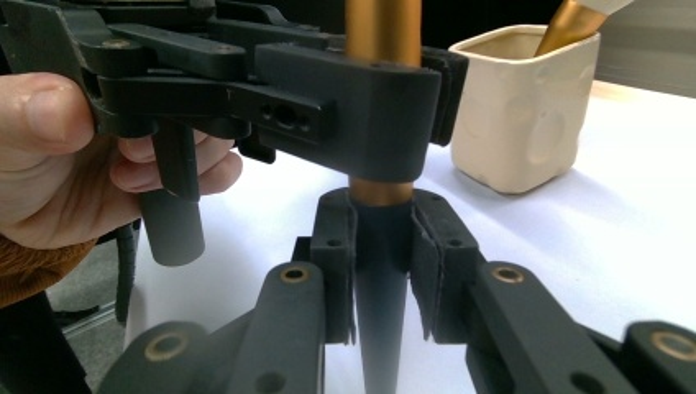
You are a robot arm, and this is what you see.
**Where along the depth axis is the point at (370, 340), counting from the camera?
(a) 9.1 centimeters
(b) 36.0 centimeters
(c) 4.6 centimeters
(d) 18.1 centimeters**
(a)

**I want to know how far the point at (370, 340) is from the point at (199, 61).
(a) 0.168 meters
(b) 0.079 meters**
(b)

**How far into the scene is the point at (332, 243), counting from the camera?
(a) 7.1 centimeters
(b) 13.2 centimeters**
(a)

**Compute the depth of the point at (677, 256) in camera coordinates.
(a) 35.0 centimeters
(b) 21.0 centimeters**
(b)

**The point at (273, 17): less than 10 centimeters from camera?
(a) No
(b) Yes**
(a)

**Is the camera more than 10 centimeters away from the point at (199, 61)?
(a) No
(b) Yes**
(a)

